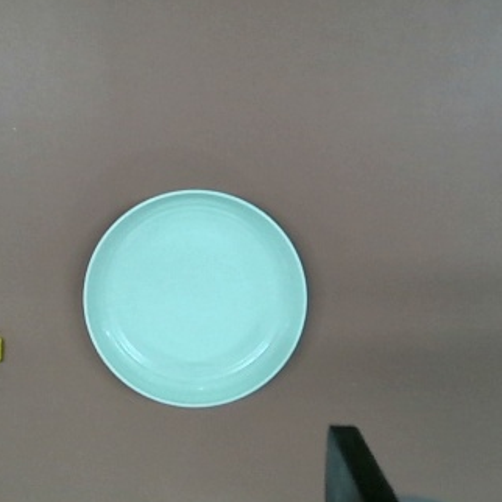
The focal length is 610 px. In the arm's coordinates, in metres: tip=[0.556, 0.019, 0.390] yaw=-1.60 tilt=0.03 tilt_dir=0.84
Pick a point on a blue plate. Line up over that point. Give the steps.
Blue plate: pixel (195, 293)
Spot straight below the gripper: (189, 244)
Error right in the picture ~ 0.005 m
Error up in the picture ~ -0.046 m
Picture right, in the arm's axes = (cos(yaw), sin(yaw)) = (cos(-1.60), sin(-1.60)) = (-0.029, -1.000)
Picture up, in the arm's axes = (-sin(yaw), cos(yaw)) = (1.000, -0.029)
Move = error right * picture right + error up * picture up = 0.005 * (-0.029, -1.000) + (-0.046) * (1.000, -0.029) = (-0.046, -0.004) m
Goal = tip + move = (0.556, 0.019) + (-0.046, -0.004) = (0.510, 0.015) m
Length of the move = sqrt((-0.046)**2 + (-0.004)**2) = 0.046 m
Already lined up (within 0.02 m)? 0.046 >= 0.02, so no
